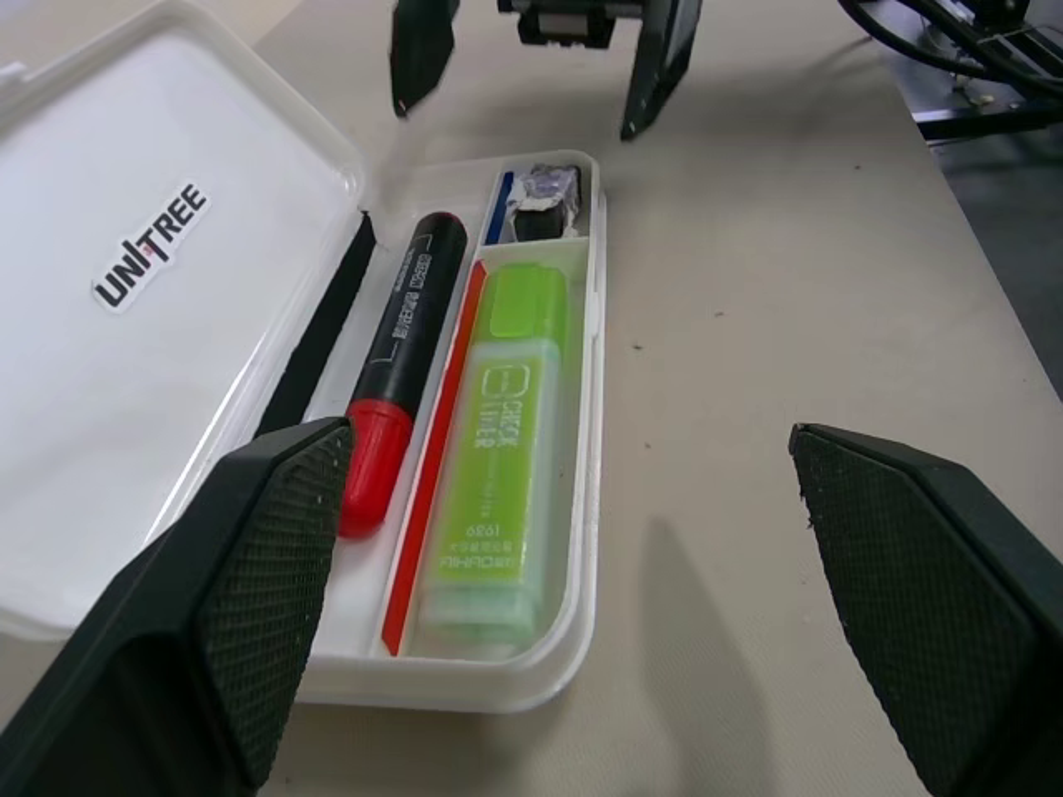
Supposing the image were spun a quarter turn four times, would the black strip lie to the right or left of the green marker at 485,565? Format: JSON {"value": "left"}
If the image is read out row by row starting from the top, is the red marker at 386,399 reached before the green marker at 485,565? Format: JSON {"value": "yes"}
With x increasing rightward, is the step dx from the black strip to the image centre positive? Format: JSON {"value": "yes"}
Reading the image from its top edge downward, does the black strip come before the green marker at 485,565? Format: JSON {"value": "yes"}
